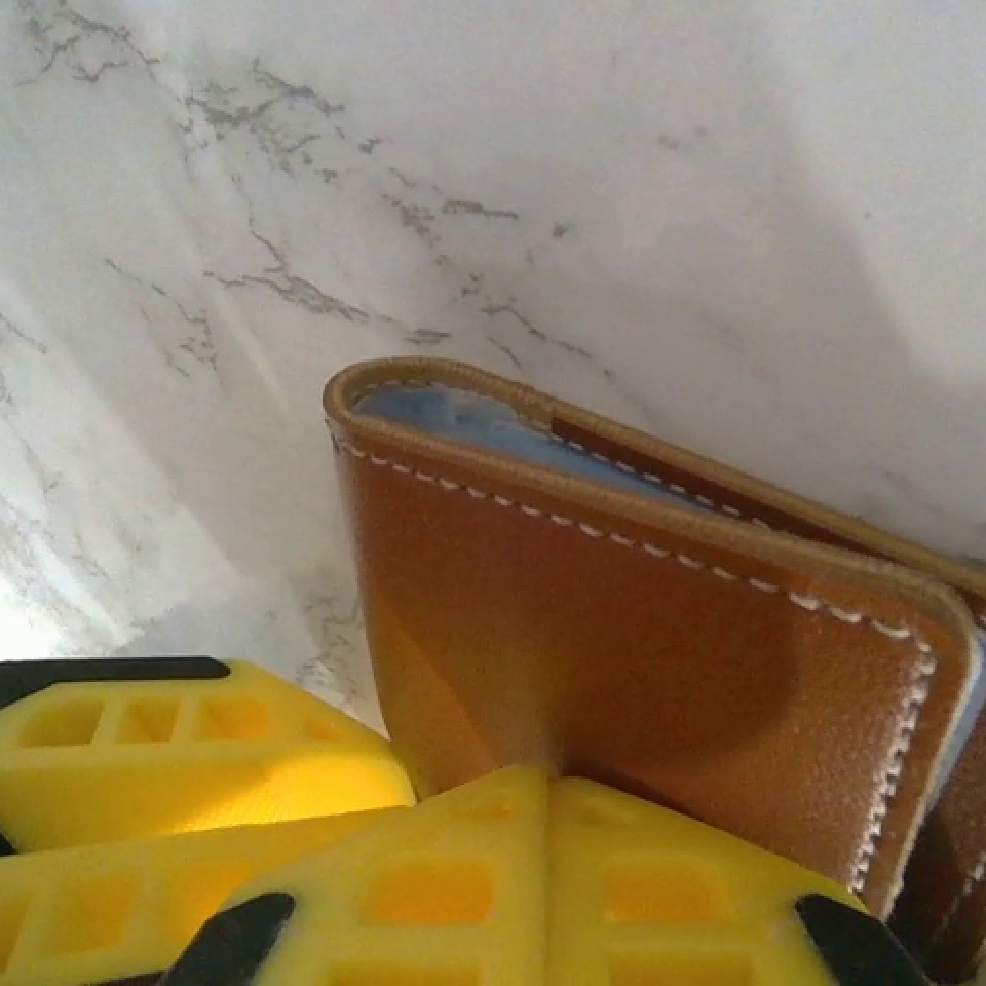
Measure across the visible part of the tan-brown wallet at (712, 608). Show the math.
Actual span ≈ 3.4 cm
Endpoints: (639, 793), (762, 483)
Span in pixels = √((762 - 639)² + (793 - 483)²) = 334 px
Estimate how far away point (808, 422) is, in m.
0.073
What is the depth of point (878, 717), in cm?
6.3
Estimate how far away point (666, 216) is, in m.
0.072
